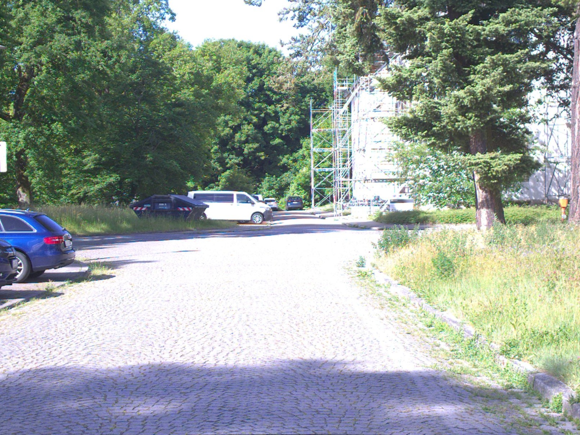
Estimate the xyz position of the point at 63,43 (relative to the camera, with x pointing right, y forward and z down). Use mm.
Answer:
(-13279, 72669, -10139)

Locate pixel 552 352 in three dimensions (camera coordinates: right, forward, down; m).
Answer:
(2.27, 10.78, 1.16)

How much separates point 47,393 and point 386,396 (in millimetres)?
2661

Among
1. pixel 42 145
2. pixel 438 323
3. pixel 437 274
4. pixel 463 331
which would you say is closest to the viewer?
pixel 463 331

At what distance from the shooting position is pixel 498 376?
11.2 metres

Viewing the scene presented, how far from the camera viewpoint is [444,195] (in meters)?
63.0

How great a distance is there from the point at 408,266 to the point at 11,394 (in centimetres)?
1402

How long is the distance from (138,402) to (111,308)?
8.16 meters

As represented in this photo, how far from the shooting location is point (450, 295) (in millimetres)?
16979

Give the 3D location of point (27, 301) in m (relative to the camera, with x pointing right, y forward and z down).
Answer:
(-4.13, 19.50, 1.30)

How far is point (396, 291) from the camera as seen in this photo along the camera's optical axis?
67.8ft

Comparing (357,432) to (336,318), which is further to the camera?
(336,318)

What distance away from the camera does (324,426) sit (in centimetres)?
836

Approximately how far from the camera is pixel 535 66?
30995mm

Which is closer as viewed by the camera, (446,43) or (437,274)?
(437,274)

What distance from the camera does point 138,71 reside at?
7527 centimetres

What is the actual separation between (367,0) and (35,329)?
62.8ft

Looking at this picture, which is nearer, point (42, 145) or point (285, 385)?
point (285, 385)

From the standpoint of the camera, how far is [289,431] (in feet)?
27.2

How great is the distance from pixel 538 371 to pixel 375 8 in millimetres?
23939

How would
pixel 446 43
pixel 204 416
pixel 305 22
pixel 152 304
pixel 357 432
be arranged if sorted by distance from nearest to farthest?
pixel 357 432, pixel 204 416, pixel 152 304, pixel 446 43, pixel 305 22

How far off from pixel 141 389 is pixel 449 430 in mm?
2705

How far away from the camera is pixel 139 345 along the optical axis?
12.5 meters
